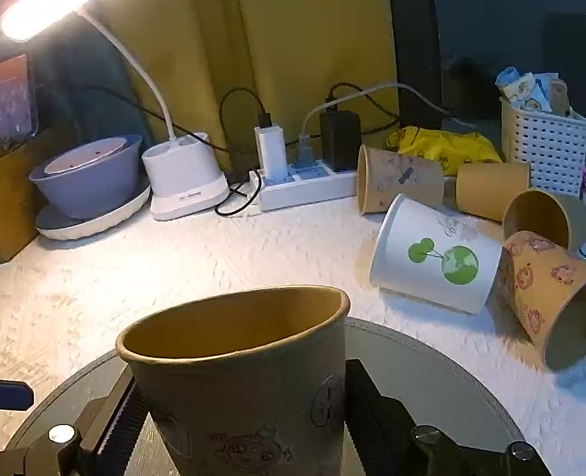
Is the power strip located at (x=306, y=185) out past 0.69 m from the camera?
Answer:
No
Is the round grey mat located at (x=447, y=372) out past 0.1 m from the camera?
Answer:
Yes
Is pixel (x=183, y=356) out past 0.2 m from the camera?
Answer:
No
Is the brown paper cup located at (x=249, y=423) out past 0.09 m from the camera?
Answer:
No
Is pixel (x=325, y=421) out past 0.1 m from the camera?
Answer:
No
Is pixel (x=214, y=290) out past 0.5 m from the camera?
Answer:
No
